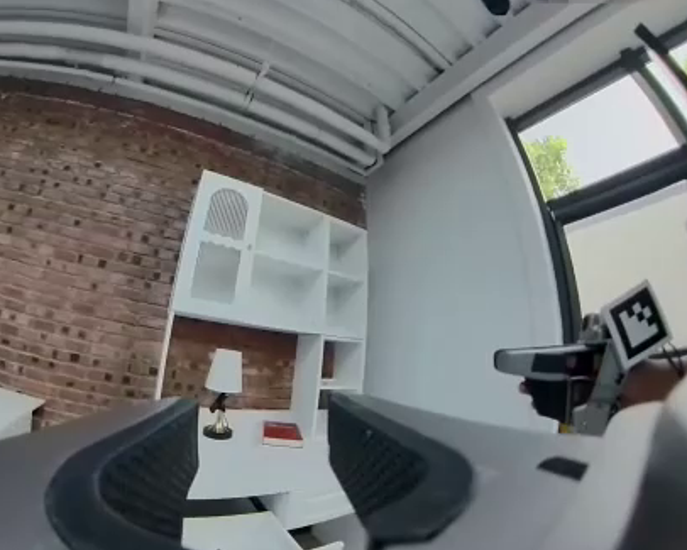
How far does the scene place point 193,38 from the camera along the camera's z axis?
1064 millimetres

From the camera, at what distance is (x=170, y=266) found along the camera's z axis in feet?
3.545

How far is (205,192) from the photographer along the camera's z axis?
967mm

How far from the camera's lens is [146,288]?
98.2cm

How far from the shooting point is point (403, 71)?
5.118ft

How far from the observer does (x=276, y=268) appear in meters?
1.307

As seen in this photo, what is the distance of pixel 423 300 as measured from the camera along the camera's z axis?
1596 mm

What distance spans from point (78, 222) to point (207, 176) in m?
0.717

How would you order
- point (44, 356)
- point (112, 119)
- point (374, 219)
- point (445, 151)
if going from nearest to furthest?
point (44, 356) → point (112, 119) → point (445, 151) → point (374, 219)

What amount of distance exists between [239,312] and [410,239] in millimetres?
1263

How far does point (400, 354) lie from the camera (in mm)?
1616

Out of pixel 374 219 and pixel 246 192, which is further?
pixel 374 219

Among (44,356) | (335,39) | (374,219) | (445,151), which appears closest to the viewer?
(44,356)

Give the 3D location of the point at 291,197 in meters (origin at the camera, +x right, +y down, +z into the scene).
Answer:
(-0.340, -0.543, 1.695)

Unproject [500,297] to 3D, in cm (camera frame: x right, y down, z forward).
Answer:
(79.0, 11.0, 126.9)

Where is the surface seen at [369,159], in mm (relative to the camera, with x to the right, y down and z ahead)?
(223, -848, 1849)

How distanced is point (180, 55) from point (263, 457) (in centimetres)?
193.5

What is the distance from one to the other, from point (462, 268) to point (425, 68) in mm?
1384

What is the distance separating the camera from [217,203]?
0.994 meters

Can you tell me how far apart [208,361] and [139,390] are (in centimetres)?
37.2

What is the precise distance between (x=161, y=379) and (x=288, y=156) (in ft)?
5.489
